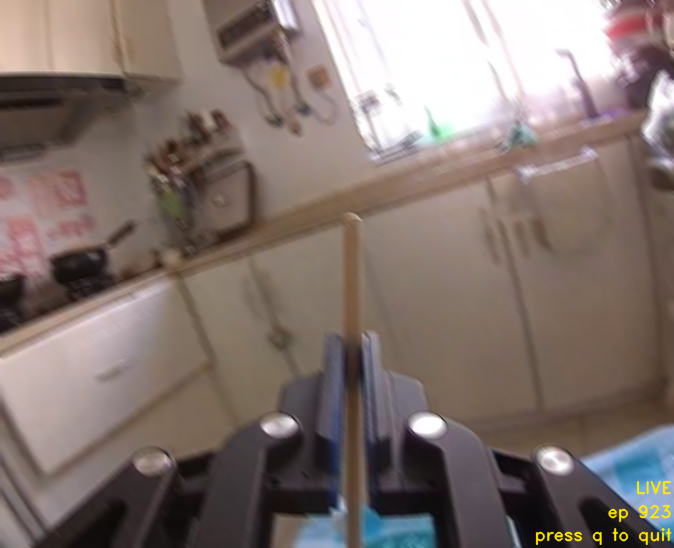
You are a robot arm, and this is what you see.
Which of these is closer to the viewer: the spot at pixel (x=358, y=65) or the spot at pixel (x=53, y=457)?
spot at pixel (x=53, y=457)

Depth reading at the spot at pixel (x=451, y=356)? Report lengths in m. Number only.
1.07

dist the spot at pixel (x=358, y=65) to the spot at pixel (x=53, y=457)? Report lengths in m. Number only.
1.75

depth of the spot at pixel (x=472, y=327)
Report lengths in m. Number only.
1.02

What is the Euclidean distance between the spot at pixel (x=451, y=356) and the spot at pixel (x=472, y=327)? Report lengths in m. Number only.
0.11

